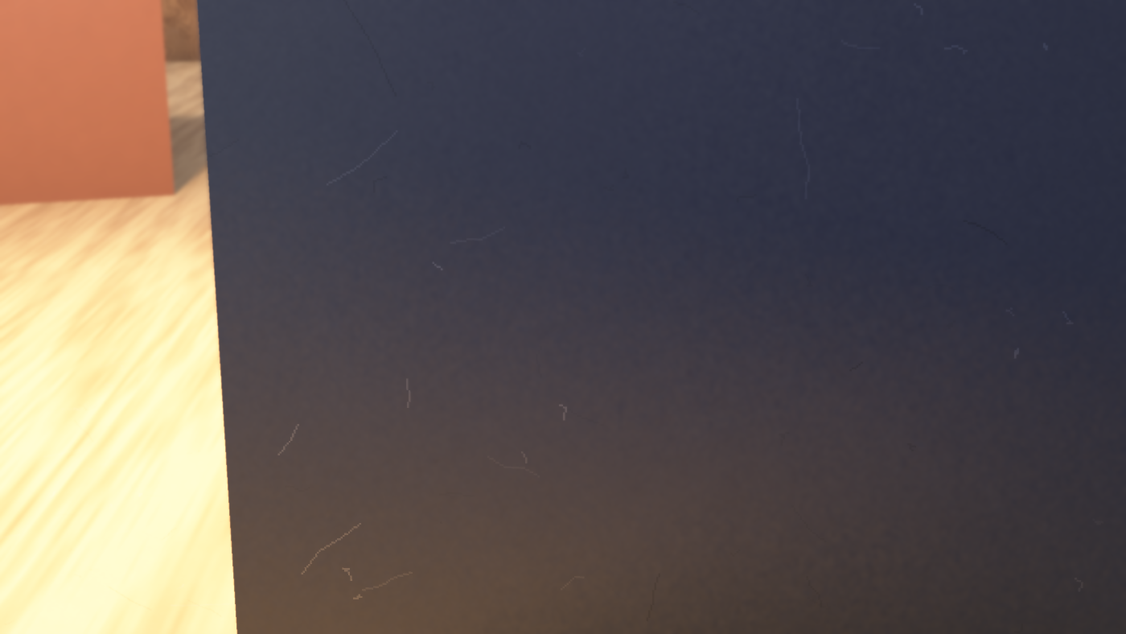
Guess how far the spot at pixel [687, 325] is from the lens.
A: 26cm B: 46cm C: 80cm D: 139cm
A
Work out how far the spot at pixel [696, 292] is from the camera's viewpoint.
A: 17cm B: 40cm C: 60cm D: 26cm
D
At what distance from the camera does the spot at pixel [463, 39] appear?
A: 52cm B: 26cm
B
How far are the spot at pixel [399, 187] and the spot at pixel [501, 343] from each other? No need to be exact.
3cm
